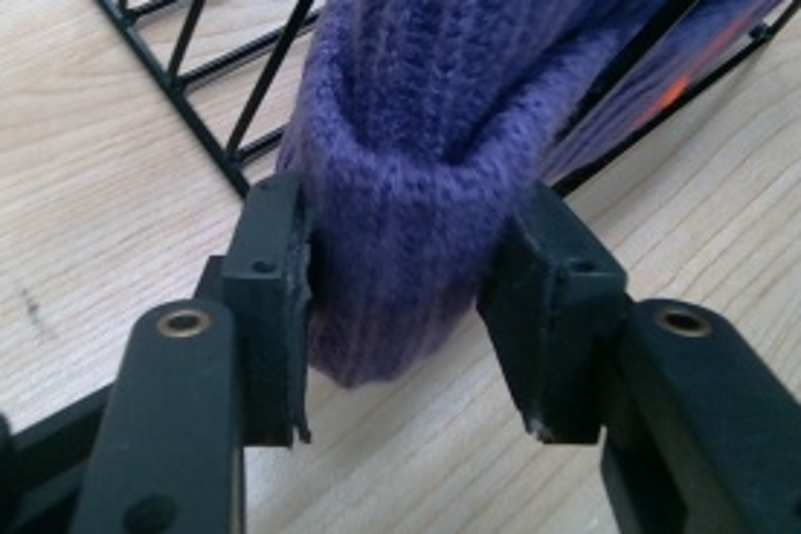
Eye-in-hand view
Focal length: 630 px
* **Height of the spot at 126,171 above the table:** 0 mm.
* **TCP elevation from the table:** 60 mm.
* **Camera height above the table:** 162 mm.
